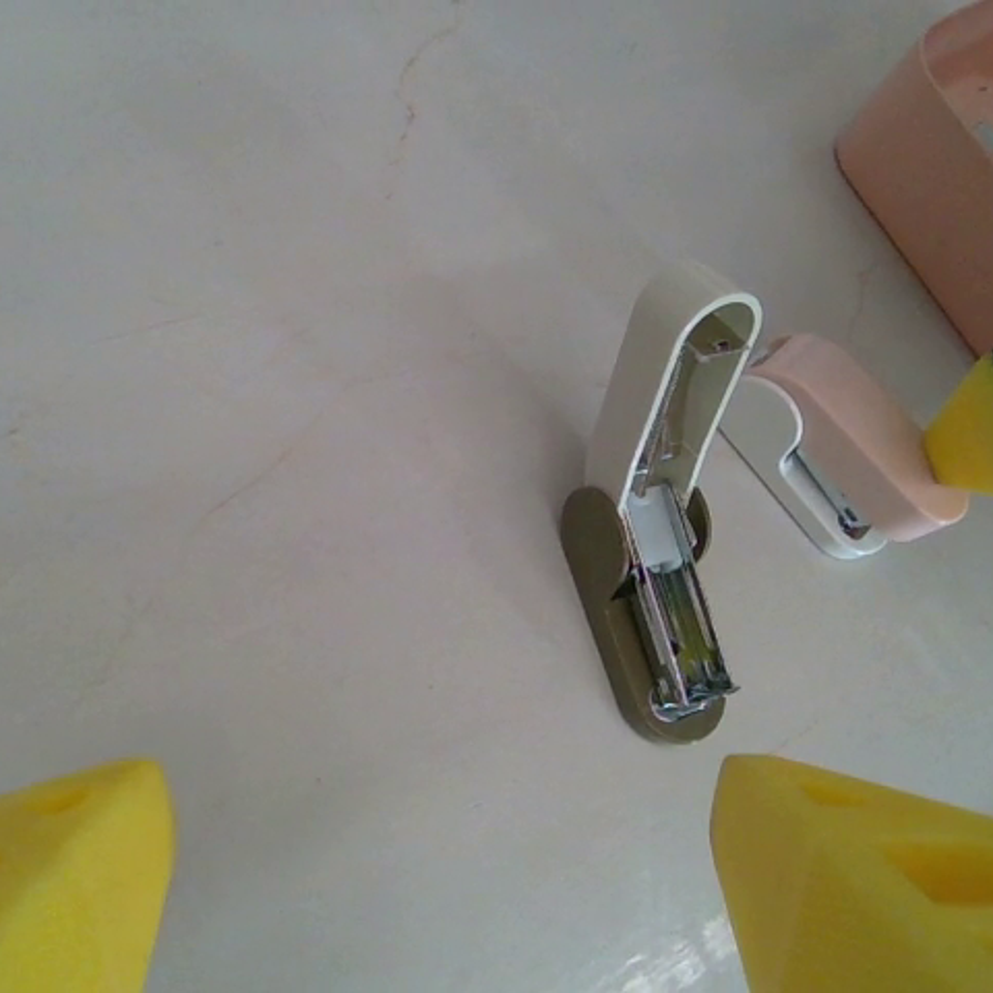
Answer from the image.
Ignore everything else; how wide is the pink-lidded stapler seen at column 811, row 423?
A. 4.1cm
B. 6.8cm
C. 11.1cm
A
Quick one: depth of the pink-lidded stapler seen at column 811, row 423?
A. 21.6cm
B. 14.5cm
A
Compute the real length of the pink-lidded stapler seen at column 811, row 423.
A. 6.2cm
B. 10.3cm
A
